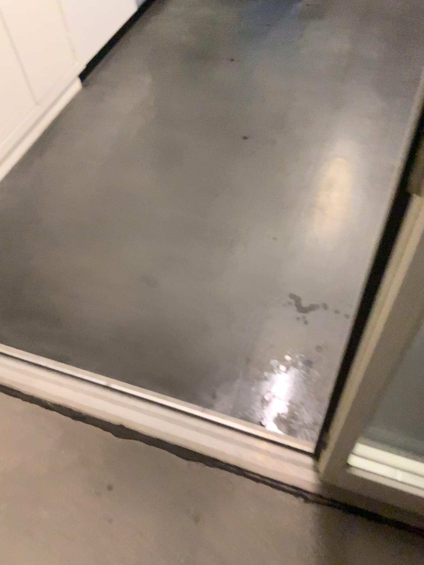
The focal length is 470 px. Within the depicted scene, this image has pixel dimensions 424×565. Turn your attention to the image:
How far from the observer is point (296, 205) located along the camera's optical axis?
1.69 metres

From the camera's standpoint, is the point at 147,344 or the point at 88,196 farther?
the point at 88,196

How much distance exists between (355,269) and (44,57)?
153 cm

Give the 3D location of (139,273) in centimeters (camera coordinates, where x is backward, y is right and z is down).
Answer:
(-155, -24, -1)

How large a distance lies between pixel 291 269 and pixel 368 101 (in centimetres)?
99

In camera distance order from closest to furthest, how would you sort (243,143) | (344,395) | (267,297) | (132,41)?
(344,395) → (267,297) → (243,143) → (132,41)

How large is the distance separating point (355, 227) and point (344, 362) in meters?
0.79

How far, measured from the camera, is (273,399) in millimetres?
1264

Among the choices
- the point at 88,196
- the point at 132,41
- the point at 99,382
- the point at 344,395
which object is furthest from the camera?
the point at 132,41

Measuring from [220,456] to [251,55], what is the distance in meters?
1.96

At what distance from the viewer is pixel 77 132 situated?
2.07 meters

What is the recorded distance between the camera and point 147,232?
1665 millimetres

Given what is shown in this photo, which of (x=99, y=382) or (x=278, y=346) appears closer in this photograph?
(x=99, y=382)

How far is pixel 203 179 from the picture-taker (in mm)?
1814

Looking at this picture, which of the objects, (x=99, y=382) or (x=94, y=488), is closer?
(x=94, y=488)

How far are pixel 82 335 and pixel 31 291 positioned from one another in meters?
0.27

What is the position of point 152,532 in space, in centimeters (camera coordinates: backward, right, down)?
(-106, -13, 57)

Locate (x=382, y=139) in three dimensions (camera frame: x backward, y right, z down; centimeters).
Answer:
(-188, 68, -55)

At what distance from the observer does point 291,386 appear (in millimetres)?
1280

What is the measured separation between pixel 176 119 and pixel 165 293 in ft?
3.08

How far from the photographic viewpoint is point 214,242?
5.29 ft

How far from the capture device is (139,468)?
1.15 m

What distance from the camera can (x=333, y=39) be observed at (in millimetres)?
2379
